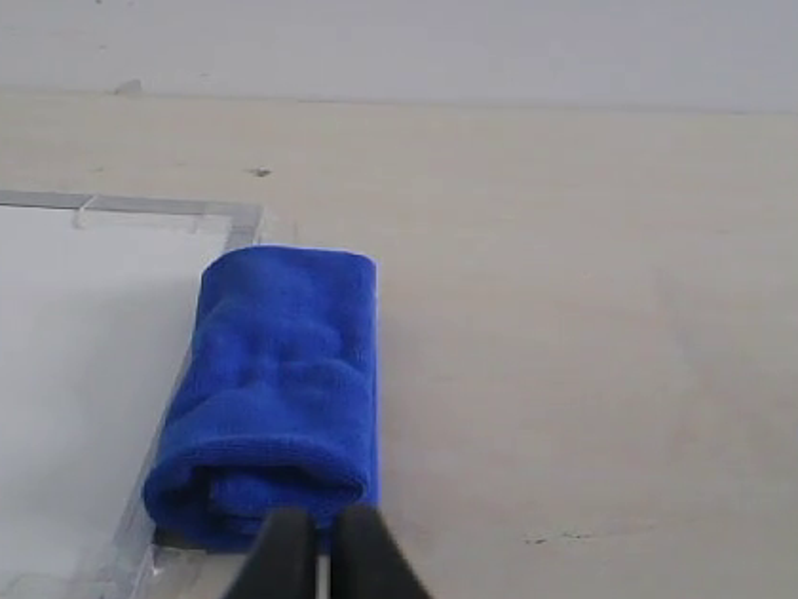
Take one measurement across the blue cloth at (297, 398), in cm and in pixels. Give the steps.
Real size ≈ 8.1 cm
Opposite edges: (171, 398), (379, 398)
Size in the image = 379 − 171 = 208 px
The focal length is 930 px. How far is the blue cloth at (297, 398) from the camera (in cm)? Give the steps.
Depth = focal length × real size / size in the image = 930 × 8.1 / 208 = 36.2 cm
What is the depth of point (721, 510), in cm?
34.9
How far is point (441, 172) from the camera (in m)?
0.574
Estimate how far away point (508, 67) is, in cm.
63.6
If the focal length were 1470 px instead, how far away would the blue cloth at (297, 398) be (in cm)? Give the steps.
Depth = focal length × real size / size in the image = 1470 × 8.1 / 208 = 57.2 cm
